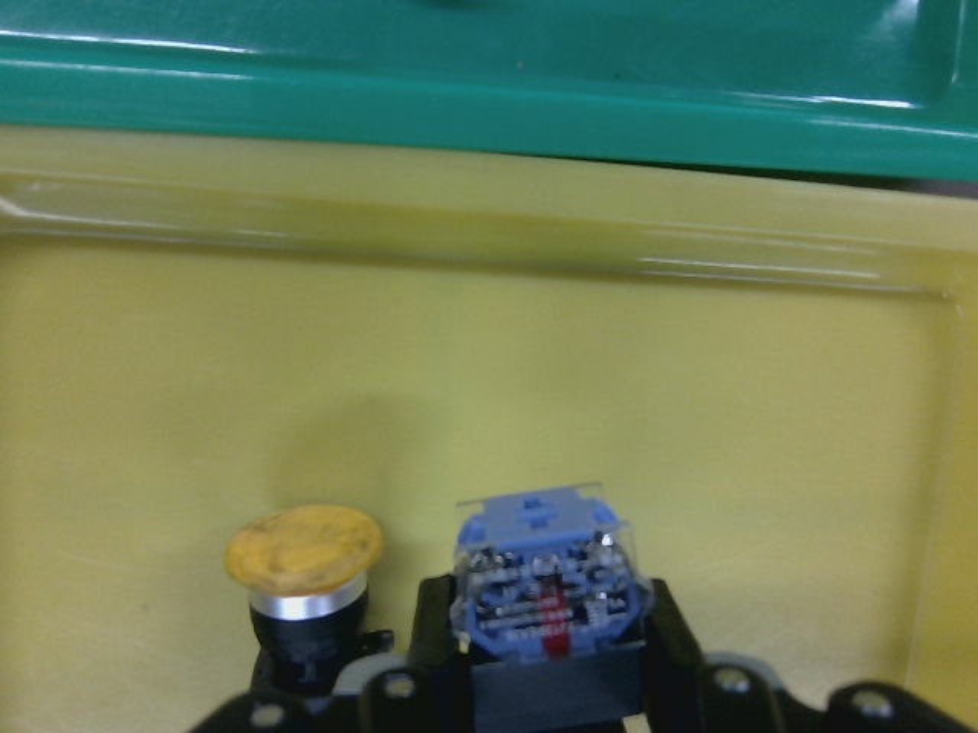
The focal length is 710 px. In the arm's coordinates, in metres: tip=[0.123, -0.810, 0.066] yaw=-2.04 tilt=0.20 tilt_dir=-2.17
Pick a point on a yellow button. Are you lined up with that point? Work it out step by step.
Yellow button: at (303, 550)
Spot straight below the gripper: (546, 627)
Error right in the picture ≈ -0.055 m
Error up in the picture ≈ 0.011 m
Picture right, in the arm's axes = (cos(yaw), sin(yaw)) = (cos(-2.04), sin(-2.04)) = (-0.452, -0.892)
Picture up, in the arm's axes = (-sin(yaw), cos(yaw)) = (0.892, -0.452)
Move = error right × picture right + error up × picture up = -0.055 × (-0.452, -0.892) + 0.011 × (0.892, -0.452) = (0.035, 0.044) m
Target = tip + move = (0.123, -0.810) + (0.035, 0.044) = (0.158, -0.766) m
Length of the move = √(0.035² + 0.044²) = 0.056 m
Lined up (within 0.02 m)? 0.056 ≥ 0.02, so no
